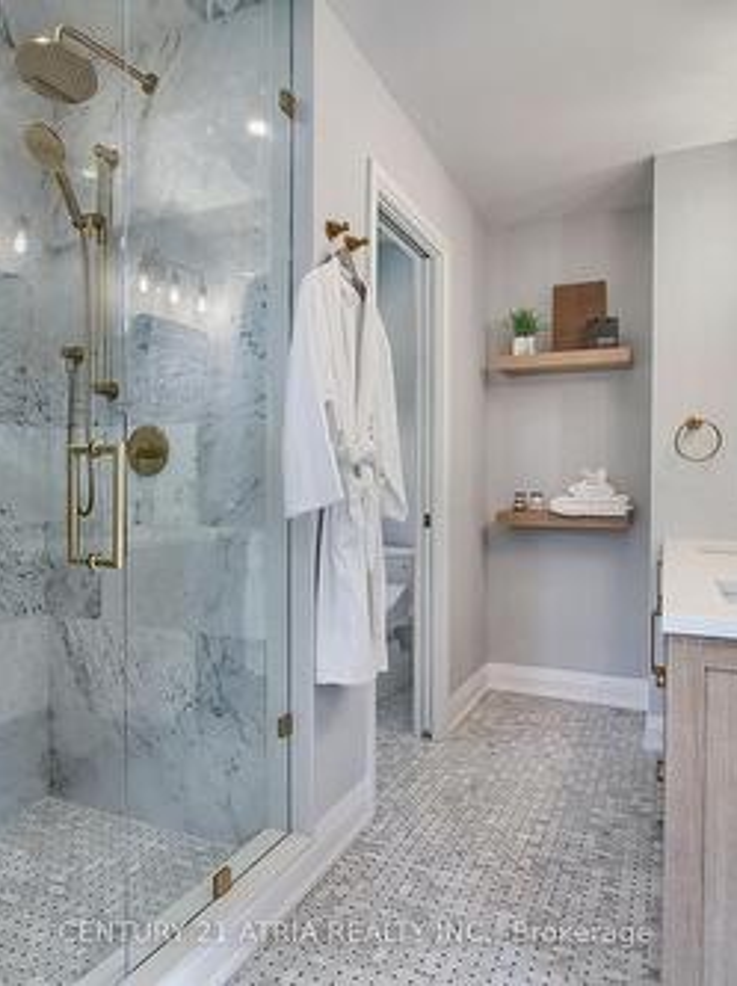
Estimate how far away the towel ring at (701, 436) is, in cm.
291.6
